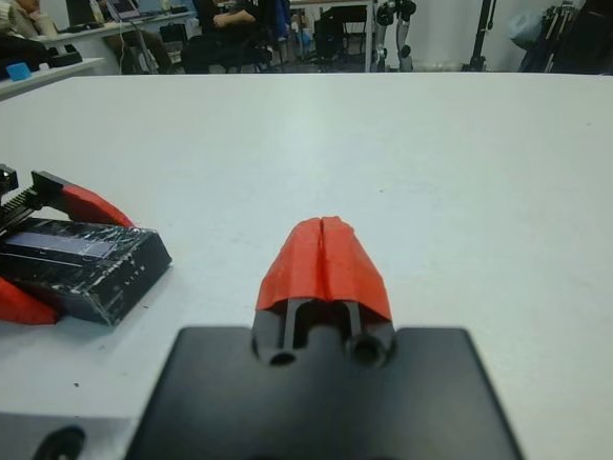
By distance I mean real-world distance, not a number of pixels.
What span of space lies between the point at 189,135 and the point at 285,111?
0.134 m

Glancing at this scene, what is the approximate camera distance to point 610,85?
1.557 feet

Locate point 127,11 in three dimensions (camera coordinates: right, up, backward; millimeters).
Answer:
(-1273, 1556, -2382)

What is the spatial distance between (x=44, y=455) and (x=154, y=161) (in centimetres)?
26.8

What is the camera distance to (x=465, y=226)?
200 millimetres

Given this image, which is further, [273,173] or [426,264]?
[273,173]

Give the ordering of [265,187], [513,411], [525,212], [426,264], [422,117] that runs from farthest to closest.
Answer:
[422,117] > [265,187] > [525,212] > [426,264] > [513,411]

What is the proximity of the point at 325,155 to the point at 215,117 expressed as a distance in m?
0.210

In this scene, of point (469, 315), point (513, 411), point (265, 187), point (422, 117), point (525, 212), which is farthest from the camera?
point (422, 117)

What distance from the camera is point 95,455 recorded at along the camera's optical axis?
10.9 cm

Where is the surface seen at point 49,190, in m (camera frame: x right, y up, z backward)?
(-0.162, 0.025, -0.206)

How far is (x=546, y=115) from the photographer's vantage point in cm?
36.3

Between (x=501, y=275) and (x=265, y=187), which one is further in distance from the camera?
(x=265, y=187)

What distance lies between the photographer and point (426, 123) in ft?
1.196

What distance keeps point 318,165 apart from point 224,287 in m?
0.159

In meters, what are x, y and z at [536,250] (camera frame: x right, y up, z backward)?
(0.134, -0.012, -0.176)

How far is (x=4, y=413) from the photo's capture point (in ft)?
0.410

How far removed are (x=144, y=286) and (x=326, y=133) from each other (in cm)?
25.5

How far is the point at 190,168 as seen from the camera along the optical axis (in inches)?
12.05

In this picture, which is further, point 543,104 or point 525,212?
point 543,104

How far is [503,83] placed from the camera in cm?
50.1

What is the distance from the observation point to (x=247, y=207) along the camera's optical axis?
0.785ft

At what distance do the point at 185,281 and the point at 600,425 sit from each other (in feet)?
0.640
